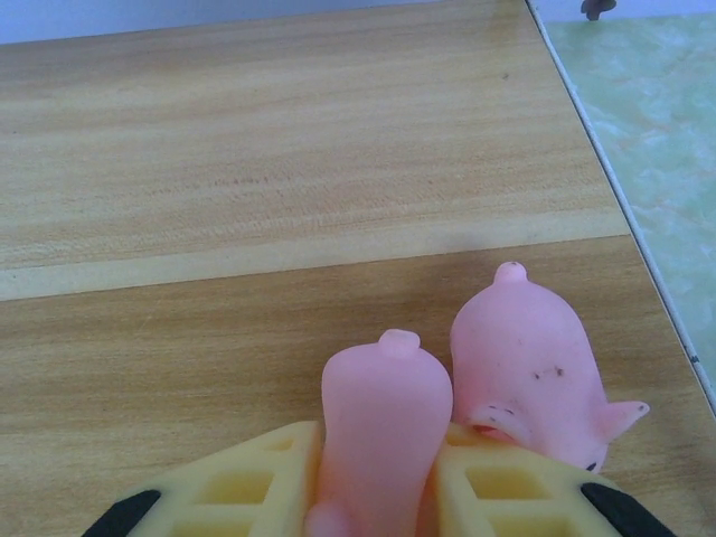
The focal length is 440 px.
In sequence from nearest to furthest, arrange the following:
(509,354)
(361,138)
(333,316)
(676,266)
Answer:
(509,354), (333,316), (361,138), (676,266)

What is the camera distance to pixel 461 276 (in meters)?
0.12

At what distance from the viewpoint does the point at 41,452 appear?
0.346ft

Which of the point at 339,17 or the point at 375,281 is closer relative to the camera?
the point at 375,281

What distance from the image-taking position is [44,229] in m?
0.13

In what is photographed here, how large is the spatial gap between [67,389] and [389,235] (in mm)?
96

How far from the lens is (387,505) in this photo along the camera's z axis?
7.3 centimetres

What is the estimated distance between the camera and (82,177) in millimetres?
143

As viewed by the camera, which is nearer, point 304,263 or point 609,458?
point 609,458

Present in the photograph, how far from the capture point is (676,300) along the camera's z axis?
0.29 meters

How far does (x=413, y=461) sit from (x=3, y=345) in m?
0.12

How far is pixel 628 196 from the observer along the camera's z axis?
325 mm

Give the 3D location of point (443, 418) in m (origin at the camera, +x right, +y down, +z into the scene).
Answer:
(0.014, 0.026, 0.076)

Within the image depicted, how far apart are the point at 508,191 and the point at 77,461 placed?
0.454ft

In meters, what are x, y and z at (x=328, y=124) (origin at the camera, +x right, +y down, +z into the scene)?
(-0.011, -0.050, 0.151)

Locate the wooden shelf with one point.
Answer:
[280,168]

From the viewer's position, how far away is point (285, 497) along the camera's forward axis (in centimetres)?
6.1

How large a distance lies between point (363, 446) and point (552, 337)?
44 millimetres
